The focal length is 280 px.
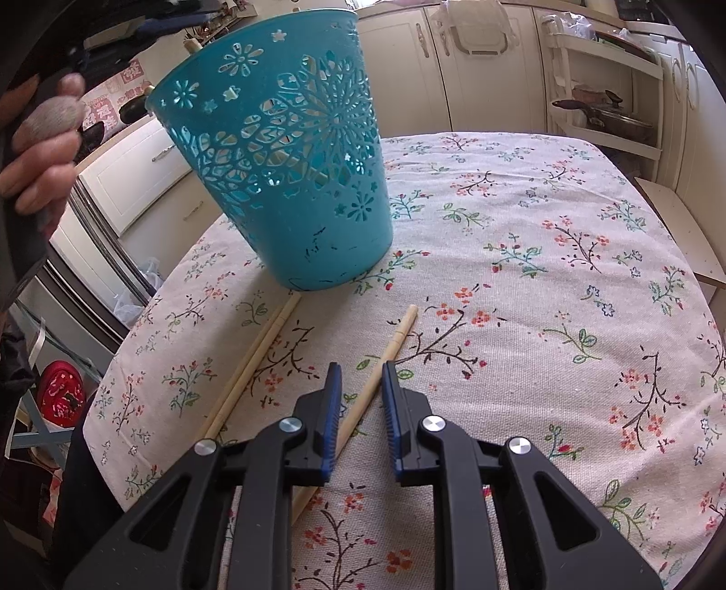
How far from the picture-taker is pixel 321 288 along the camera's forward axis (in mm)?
183

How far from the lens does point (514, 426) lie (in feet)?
0.31

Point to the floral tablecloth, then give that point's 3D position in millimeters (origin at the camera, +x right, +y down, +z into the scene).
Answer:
(545, 318), at (94, 7, 122)

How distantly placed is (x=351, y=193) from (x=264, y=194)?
47 millimetres

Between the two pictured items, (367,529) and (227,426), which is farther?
(227,426)

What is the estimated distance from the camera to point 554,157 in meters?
0.22

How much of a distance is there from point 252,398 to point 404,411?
0.09 metres

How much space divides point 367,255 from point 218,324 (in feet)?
0.40

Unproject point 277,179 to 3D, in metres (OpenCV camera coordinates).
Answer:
(-0.041, -0.060, 0.121)

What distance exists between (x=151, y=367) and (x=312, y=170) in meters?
0.20

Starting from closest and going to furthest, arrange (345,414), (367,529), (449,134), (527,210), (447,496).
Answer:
(447,496), (367,529), (345,414), (527,210), (449,134)

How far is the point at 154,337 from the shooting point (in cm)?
20.4

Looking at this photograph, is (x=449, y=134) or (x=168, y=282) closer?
(x=168, y=282)

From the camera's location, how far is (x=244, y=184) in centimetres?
12.0

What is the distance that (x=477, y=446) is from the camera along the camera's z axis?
7.2 centimetres

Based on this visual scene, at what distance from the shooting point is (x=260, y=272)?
21.8cm

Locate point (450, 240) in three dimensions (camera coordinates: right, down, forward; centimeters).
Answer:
(5.9, -4.3, 18.1)

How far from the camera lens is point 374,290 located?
0.17 meters
